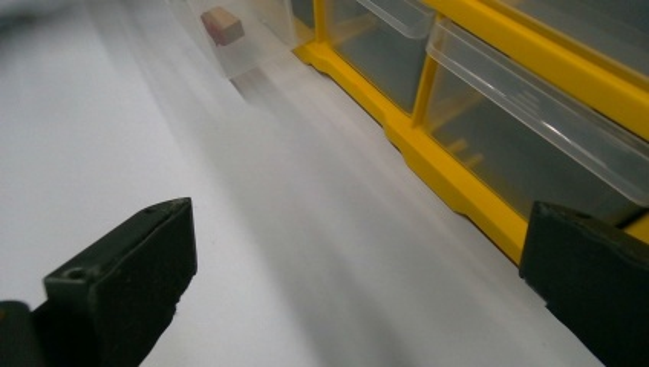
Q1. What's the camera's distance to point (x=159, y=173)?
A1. That's 10.0 inches.

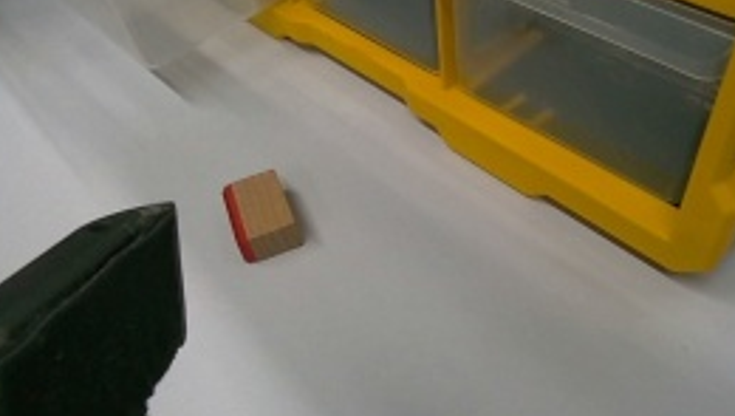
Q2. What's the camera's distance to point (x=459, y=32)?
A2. That's 10.1 inches.

